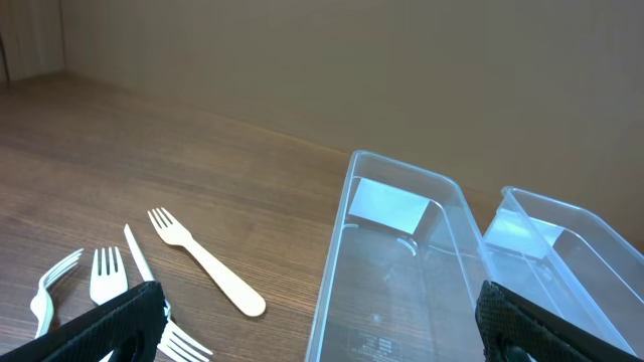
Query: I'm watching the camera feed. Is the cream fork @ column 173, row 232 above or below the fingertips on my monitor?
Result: above
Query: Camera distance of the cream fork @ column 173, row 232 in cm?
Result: 33.2
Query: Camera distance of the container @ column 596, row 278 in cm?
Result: 38.9
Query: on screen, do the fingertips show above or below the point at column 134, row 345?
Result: above
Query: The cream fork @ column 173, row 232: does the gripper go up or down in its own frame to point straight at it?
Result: down
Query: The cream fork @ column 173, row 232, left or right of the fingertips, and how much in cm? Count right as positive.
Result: -15.2
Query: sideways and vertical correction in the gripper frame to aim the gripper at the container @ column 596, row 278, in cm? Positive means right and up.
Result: [+33.0, -20.3]
